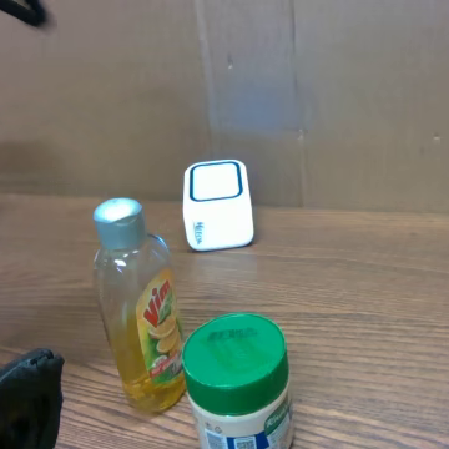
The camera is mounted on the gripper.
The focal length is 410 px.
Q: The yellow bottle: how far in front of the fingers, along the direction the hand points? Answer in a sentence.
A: Projected onto the approach axis, the distance from the fingertips to the yellow bottle comes to 0.156 m.
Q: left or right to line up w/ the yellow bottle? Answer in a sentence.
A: To line up with the yellow bottle, the gripper must shift left.
